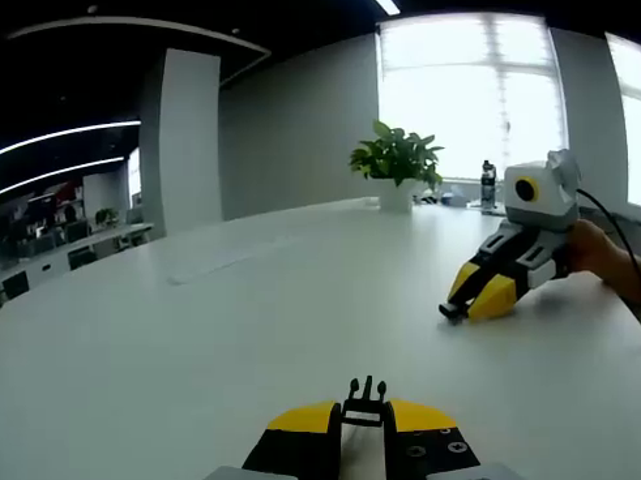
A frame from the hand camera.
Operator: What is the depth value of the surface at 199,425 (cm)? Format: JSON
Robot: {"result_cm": 11.4}
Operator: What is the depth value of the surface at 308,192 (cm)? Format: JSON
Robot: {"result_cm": 296.7}
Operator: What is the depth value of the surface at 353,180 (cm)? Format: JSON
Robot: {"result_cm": 266.3}
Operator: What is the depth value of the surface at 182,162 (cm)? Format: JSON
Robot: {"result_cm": 253.4}
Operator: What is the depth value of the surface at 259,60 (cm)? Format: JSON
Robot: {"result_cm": 287.9}
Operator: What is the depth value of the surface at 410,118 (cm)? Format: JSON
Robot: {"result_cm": 230.0}
